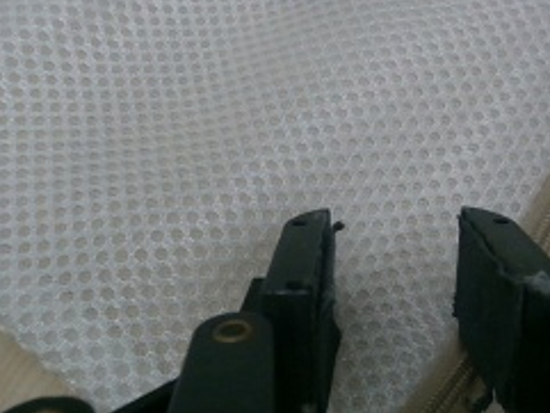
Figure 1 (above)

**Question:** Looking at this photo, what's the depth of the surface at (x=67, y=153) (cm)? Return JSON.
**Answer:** {"answer_cm": 12.5}

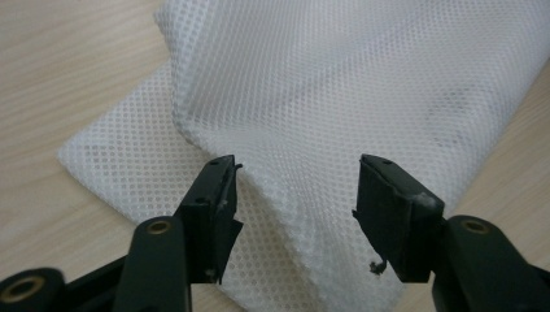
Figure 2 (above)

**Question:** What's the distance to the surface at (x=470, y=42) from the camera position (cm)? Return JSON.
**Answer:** {"answer_cm": 20.5}

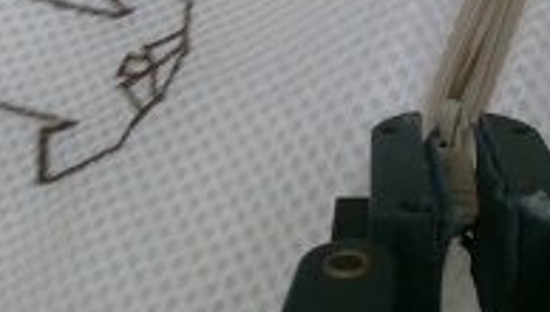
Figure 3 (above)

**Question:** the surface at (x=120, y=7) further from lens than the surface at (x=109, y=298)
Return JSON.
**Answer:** {"answer": true}

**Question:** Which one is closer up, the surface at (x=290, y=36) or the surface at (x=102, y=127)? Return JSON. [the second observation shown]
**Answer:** {"answer": "surface at (x=102, y=127)"}

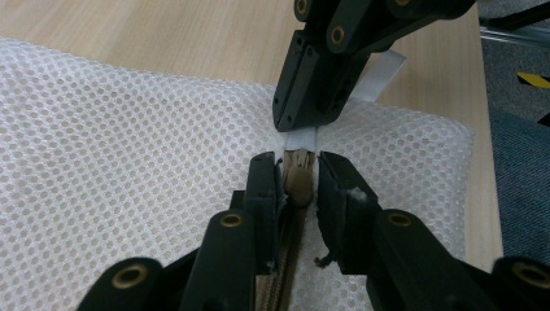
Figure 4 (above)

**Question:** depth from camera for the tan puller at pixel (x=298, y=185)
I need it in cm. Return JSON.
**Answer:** {"answer_cm": 9.6}

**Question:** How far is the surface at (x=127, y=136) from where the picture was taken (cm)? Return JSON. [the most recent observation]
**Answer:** {"answer_cm": 12.5}

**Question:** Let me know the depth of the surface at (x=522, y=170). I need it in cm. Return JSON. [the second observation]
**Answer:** {"answer_cm": 17.3}

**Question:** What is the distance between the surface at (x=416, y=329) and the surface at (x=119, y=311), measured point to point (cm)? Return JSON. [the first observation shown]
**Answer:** {"answer_cm": 6.0}

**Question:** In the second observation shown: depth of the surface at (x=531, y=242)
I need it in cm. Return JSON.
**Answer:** {"answer_cm": 15.6}

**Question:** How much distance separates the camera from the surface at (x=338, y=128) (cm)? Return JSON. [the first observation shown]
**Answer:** {"answer_cm": 12.0}

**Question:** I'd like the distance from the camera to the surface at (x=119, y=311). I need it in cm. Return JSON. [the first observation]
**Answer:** {"answer_cm": 10.5}

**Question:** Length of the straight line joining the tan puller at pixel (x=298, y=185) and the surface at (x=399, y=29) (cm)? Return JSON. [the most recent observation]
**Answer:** {"answer_cm": 5.5}

